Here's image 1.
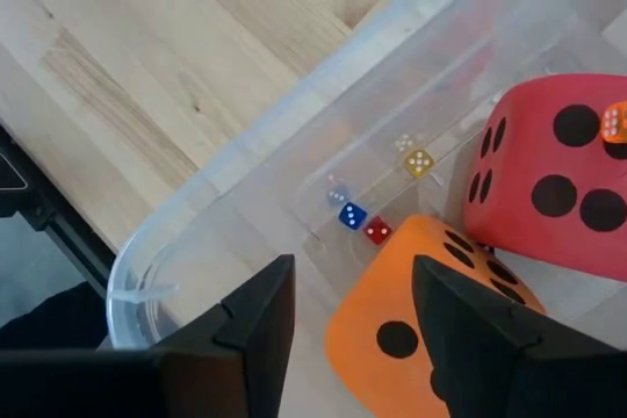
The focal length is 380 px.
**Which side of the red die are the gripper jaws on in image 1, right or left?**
left

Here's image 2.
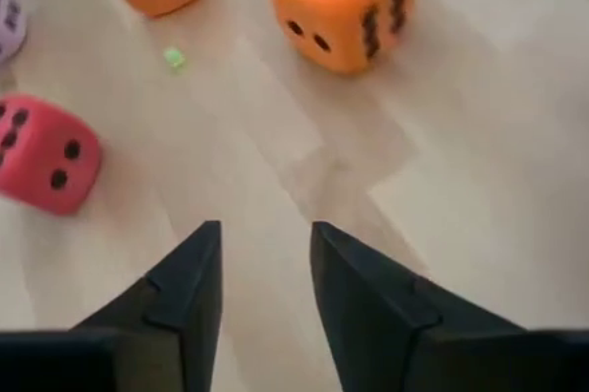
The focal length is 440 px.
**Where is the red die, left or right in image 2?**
left

